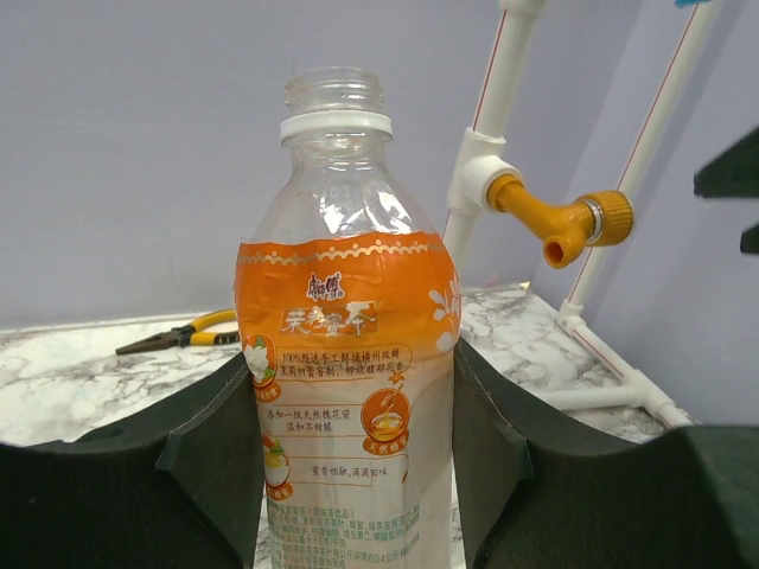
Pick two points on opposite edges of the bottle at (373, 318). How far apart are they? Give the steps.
Real span ≈ 5.5 cm
Edges: (238, 318), (459, 318)
Span in the image = 459 - 238 = 221 px
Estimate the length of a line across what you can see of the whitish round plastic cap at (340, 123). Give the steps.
Real span ≈ 2.9 cm
Edges: (281, 126), (391, 121)
Span in the image = sqrt((391 - 281)^2 + (126 - 121)^2) = 110 px
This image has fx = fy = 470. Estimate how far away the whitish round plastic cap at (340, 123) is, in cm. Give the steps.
Depth = focal length * real span / span in the image = 470 * 2.9 / 110 = 12.4 cm
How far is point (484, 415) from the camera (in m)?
0.09
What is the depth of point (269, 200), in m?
0.61
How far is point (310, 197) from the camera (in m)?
0.11
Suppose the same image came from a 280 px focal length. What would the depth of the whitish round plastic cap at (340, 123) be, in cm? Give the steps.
Depth = focal length * real span / span in the image = 280 * 2.9 / 110 = 7.4 cm
